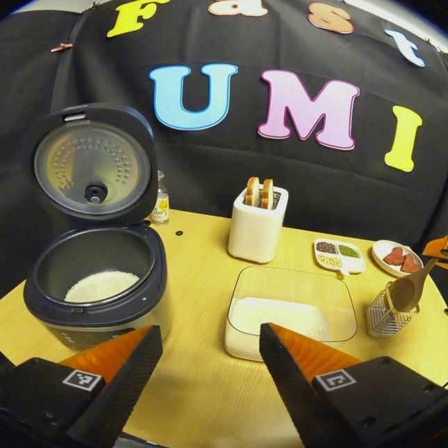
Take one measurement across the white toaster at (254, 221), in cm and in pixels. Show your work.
True size ≈ 12.1 cm
Endpoints: (232, 217), (281, 227)
Size in pixels = √((281 − 232)² + (227 − 217)²) = 50 px
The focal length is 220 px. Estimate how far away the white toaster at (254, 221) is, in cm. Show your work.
Distance from the camera = focal length × true size / size in pixels = 220 × 12.1 / 50 = 53.2 cm
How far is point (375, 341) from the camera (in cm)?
29.4
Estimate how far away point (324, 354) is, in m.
0.088
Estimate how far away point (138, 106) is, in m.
0.740
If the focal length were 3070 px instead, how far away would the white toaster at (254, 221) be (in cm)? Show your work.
Distance from the camera = focal length × true size / size in pixels = 3070 × 12.1 / 50 = 742.9 cm
